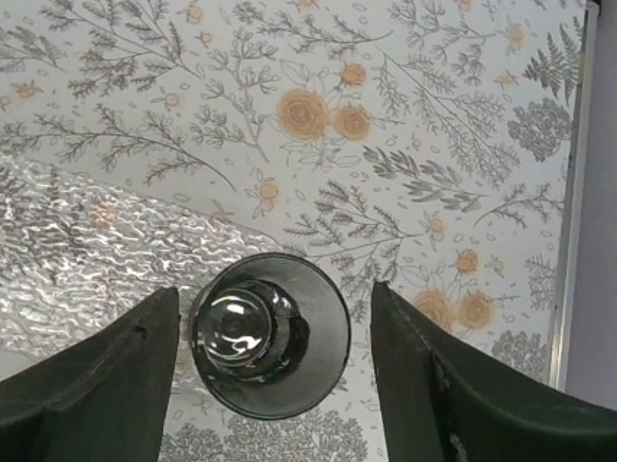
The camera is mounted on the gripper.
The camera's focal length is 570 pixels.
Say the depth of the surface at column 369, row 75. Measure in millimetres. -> Maybe 450 millimetres.
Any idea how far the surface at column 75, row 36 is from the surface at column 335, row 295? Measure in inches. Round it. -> It comes to 10 inches.
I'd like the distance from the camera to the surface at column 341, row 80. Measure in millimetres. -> That's 441 millimetres.
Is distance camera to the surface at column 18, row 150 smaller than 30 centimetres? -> no
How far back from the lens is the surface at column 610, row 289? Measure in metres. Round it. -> Roughly 0.50 metres.
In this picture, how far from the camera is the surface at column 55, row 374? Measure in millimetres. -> The camera is 87 millimetres from the surface at column 55, row 374.
